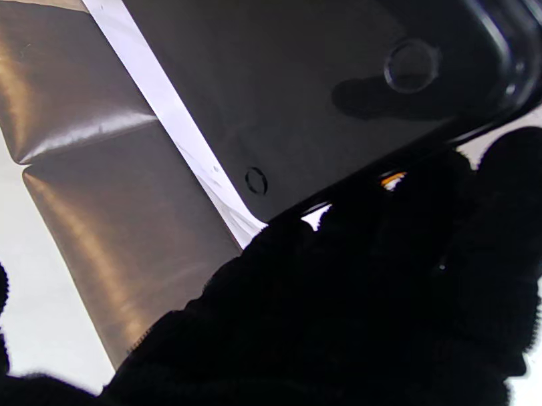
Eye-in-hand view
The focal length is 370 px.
What depth would a depth sensor at the camera report for the box near (298, 69)?
118 millimetres
Distance of pixel (204, 172) from the lens?
430 millimetres
Would you say pixel (59, 242) is behind pixel (428, 379), depth-wise, from the camera's view?
yes
Judge whether pixel (173, 396) lies more than 98 millimetres away from the camera.
no
So how far away from us is pixel (234, 284) in this picture?
120 millimetres
Estimate the distance from the camera to pixel (406, 53).
95 millimetres
